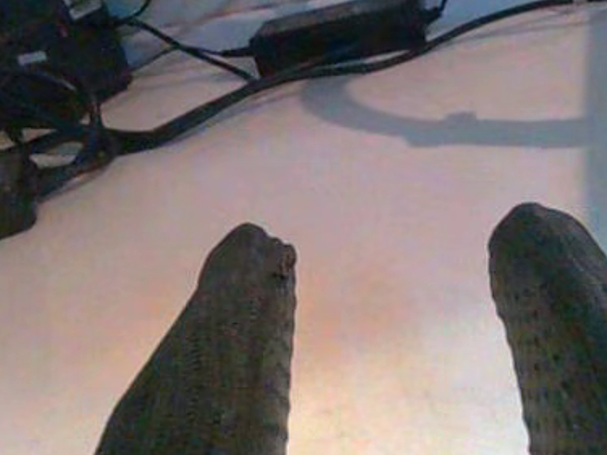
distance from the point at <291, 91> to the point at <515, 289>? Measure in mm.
373

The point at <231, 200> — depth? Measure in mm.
330

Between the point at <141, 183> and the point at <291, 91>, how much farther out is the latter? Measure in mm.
64

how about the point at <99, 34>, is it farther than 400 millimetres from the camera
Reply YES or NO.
YES

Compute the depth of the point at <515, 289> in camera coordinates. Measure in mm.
89

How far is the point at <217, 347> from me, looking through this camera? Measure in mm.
71

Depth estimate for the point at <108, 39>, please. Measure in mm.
542

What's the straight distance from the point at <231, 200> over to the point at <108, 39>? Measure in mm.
285

